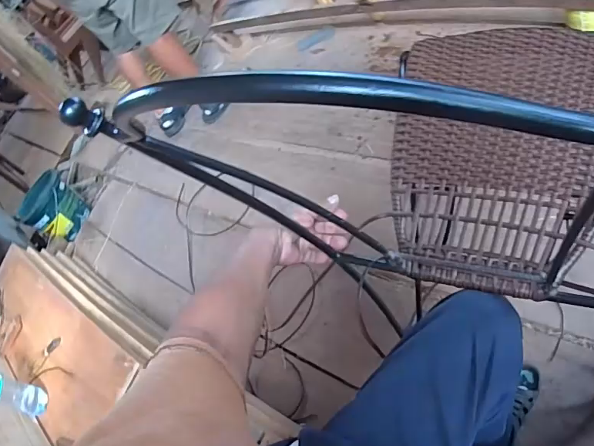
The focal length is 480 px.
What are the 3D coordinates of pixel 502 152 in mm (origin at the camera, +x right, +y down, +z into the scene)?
(265, -91, 569)

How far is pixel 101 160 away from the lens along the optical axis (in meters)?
2.35

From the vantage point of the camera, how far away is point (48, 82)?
102.38 inches

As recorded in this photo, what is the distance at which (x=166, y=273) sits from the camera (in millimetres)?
1539

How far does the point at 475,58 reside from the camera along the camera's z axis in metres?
0.66

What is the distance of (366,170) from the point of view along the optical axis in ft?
4.37

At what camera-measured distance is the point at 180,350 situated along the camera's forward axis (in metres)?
0.34

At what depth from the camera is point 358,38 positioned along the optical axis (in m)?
1.63

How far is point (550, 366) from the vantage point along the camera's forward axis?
2.637ft

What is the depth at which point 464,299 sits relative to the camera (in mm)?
518

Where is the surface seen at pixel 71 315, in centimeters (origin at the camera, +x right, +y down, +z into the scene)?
(-60.2, 24.5, 114.5)

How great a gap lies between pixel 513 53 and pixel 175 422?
2.153ft

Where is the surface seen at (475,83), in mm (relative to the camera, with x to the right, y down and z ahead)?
(258, -204, 632)
